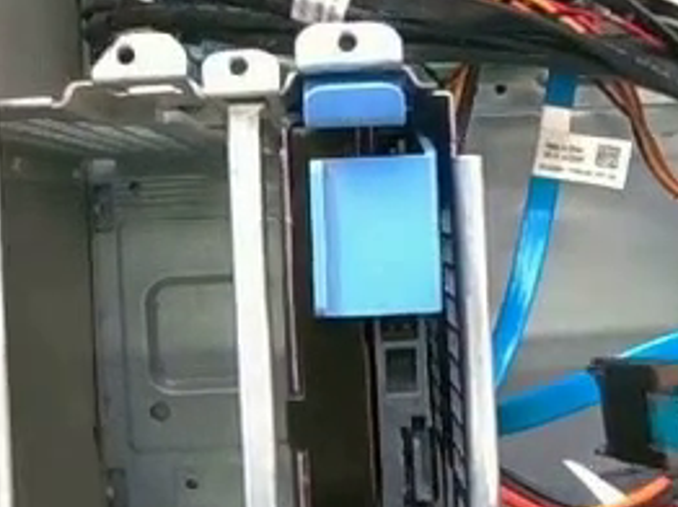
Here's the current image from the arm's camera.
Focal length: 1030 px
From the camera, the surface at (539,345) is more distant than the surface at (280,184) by 15.4 centimeters.
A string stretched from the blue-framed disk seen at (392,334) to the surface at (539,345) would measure 16.3 centimeters.
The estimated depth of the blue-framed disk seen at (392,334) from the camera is 17.4 centimeters.
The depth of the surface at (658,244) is 32.5 centimeters.
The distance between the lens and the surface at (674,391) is 20.0 centimeters.
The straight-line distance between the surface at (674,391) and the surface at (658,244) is 13.4 centimeters.
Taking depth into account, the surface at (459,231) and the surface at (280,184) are 3.2 centimeters apart.
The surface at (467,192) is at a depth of 17.9 centimeters.
